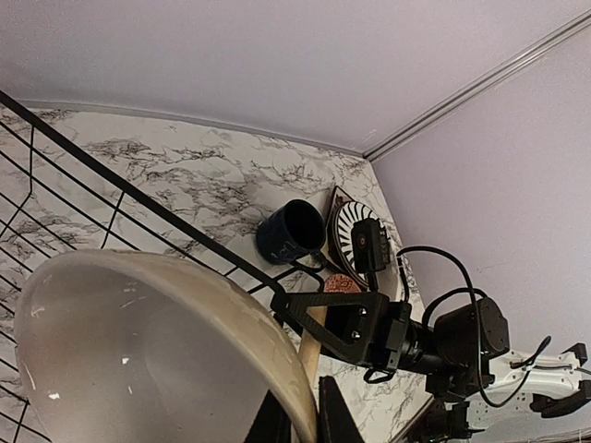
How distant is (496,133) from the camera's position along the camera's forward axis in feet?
2.28

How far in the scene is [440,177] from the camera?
0.82 metres

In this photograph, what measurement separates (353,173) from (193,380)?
0.77 metres

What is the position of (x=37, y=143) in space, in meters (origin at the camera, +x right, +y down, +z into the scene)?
(-0.369, -0.118, 0.316)

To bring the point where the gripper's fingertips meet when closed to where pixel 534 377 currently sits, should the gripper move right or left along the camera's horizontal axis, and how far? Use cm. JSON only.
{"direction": "right", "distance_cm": 30.6}

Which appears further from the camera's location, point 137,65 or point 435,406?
point 435,406

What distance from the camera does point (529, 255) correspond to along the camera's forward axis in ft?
2.11

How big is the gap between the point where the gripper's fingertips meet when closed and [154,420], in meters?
0.08

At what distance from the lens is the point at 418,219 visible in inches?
34.37

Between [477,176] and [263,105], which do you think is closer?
[263,105]

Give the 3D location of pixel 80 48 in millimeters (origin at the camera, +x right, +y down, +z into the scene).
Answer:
(-303, -246, 304)

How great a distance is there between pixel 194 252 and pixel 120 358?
0.33 metres

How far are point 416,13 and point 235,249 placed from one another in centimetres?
52.4

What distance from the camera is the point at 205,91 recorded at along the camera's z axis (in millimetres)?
495

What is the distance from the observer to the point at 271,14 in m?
0.39

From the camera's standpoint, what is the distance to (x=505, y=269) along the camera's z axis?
0.69 meters

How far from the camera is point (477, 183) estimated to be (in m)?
0.74

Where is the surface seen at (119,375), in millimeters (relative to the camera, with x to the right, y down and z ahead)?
(-84, 68, 117)

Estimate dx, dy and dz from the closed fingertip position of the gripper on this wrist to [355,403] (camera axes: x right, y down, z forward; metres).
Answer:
(0.101, 0.277, 0.423)

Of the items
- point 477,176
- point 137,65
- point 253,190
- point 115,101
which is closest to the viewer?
point 137,65

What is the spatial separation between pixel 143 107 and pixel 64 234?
0.26 meters

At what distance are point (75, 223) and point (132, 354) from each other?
11.80 inches

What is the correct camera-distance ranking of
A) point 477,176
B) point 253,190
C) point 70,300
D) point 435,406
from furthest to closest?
point 477,176 > point 435,406 > point 253,190 > point 70,300

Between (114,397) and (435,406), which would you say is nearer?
(114,397)

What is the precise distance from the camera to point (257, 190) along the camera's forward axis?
57.1 centimetres

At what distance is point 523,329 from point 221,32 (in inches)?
36.70

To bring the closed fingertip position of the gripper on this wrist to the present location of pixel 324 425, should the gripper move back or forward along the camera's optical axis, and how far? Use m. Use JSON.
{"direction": "back", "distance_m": 0.027}
